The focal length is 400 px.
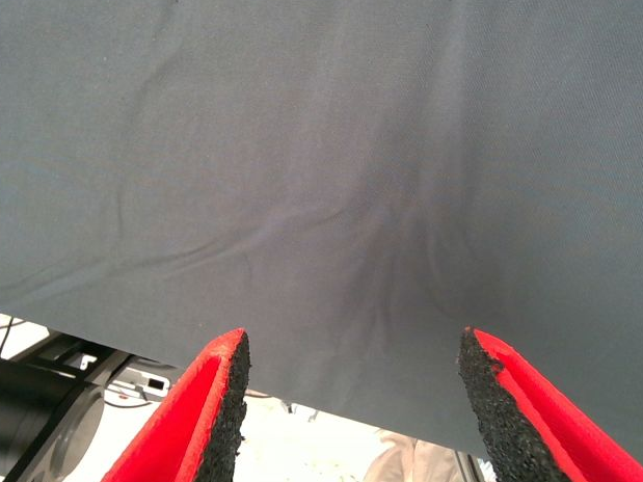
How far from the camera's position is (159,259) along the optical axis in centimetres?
23.6

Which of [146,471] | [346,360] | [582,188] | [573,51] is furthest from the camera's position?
[346,360]

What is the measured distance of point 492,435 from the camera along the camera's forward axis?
8.1 centimetres

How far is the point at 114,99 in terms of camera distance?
0.20 metres

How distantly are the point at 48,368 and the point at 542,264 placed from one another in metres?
0.65

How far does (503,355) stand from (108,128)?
0.696ft

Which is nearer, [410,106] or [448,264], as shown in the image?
[410,106]

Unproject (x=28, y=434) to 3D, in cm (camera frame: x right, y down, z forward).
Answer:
(-33.8, 22.3, 45.0)

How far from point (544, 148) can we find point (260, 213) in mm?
156

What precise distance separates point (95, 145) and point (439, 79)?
18.2 cm

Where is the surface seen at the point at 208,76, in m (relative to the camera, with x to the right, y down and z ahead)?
(-0.056, -0.082, 0.199)

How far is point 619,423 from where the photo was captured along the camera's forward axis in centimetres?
27.5

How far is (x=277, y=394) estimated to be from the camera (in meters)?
0.27

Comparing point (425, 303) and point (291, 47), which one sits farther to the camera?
point (425, 303)

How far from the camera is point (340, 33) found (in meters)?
0.19

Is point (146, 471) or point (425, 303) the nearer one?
point (146, 471)

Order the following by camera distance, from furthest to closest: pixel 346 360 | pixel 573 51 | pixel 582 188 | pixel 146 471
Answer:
pixel 346 360 > pixel 582 188 > pixel 573 51 > pixel 146 471

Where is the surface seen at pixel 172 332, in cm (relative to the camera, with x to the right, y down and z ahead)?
(-9.5, 5.9, 25.4)

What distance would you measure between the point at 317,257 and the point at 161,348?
0.397 ft

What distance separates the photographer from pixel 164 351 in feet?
0.85

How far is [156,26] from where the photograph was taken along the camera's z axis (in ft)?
0.63

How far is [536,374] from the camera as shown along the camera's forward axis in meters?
0.08

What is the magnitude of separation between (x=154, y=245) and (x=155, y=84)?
89 mm
